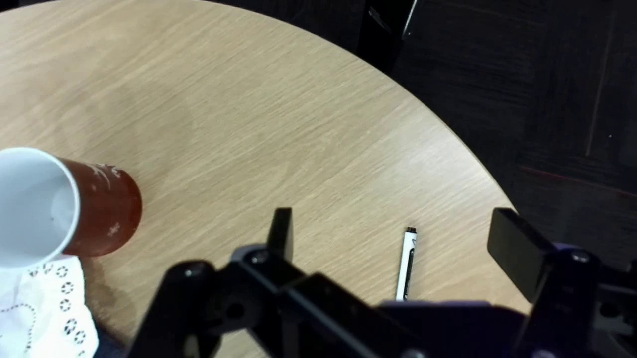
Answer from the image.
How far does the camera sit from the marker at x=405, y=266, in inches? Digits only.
13.2
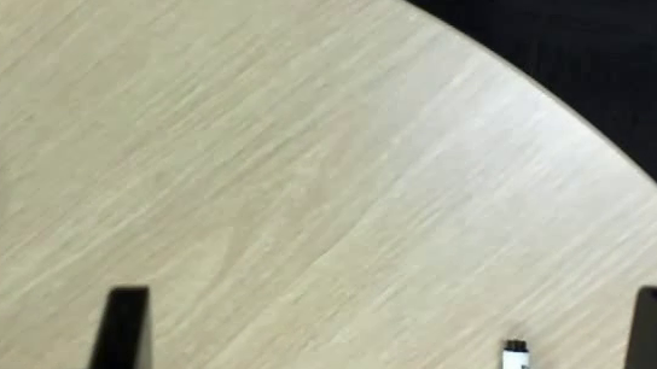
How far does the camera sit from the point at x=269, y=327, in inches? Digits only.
15.5
